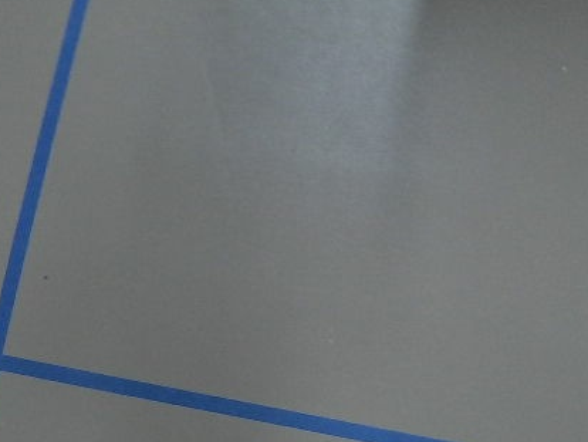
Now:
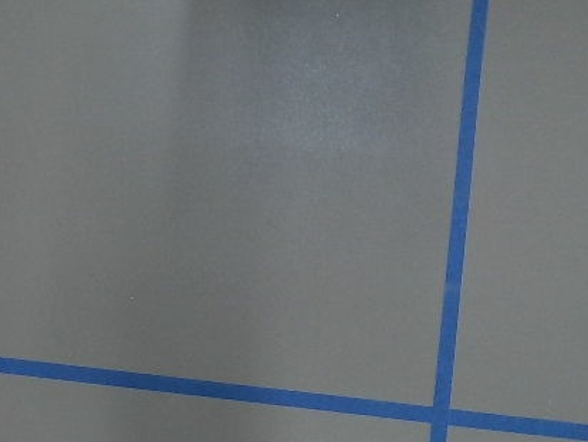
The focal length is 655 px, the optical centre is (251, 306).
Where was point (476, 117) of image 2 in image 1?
out of view
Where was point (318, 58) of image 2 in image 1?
[539, 109]
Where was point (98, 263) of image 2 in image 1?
[298, 302]
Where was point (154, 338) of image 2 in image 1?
[352, 385]
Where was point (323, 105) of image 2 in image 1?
[541, 159]
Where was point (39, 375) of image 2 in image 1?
[229, 414]
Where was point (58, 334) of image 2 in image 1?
[253, 373]
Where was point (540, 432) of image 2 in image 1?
out of view
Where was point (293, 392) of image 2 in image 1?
out of view
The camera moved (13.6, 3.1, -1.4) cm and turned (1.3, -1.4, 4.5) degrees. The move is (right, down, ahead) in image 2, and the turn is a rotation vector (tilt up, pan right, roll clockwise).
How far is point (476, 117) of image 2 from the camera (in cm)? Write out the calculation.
Same point in image 1: out of view, so can't triangulate
Depth ~ 41.0 cm
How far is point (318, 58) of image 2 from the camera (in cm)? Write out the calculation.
Same point in image 1: (539, 109)
Lens distortion: small
Without the rotation = (539, 109) rotated by (-1.3, 1.4, -4.5) degrees = (540, 100)
Parallax in x = 540 - 318 = 222 px
Pixels from centre = 540 - 251 = 289 px
Depth = (focal length * move right - pixels from centre * move ahead) / parallax = (655 * 13.6 - 289 * (-1.4)) / 222 = (8908 - (-404.6)) / 222 = 9312.6 / 222 = 41.9 cm
